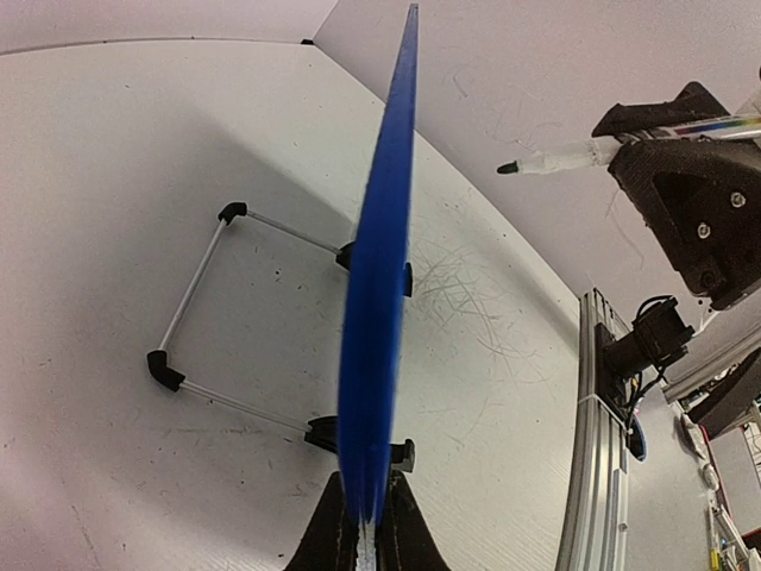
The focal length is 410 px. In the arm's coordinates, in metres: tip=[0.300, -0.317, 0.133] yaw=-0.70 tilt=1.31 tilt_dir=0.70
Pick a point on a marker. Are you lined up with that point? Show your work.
Marker: at (596, 151)
Where the gripper would land if lowered straight down: (231, 536)
Offset right in the image ≈ 0.034 m
Offset up in the image ≈ 0.081 m
Image right, in the arm's axes = (cos(yaw), sin(yaw)) = (cos(-0.70), sin(-0.70)) = (0.765, -0.644)
Image up, in the arm's axes = (-sin(yaw), cos(yaw)) = (0.644, 0.765)
Move = offset right · image right + offset up · image up = 0.034 · (0.765, -0.644) + 0.081 · (0.644, 0.765) = (0.078, 0.040) m
Goal = tip + move = (0.300, -0.317) + (0.078, 0.040) = (0.378, -0.277) m
Length of the move = √(0.078² + 0.040²) = 0.088 m
Lined up (within 0.02 m)? 0.088 ≥ 0.02, so no
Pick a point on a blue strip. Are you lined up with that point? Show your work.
Blue strip: at (376, 327)
Where the gripper would land if lowered straight down: (231, 536)
Offset right in the image ≈ -0.031 m, after correcting for the viewing angle (in raw pixels, the point is right of the landing spot)
Offset up in the image ≈ 0.003 m
Image right, in the arm's axes = (cos(yaw), sin(yaw)) = (cos(-0.70), sin(-0.70)) = (0.765, -0.644)
Image up, in the arm's axes = (-sin(yaw), cos(yaw)) = (0.644, 0.765)
Move = offset right · image right + offset up · image up = -0.031 · (0.765, -0.644) + 0.003 · (0.644, 0.765) = (-0.022, 0.022) m
Goal = tip + move = (0.300, -0.317) + (-0.022, 0.022) = (0.278, -0.295) m
Length of the move = √((-0.022)² + 0.022²) = 0.031 m
Lined up (within 0.02 m)? 0.031 ≥ 0.02, so no
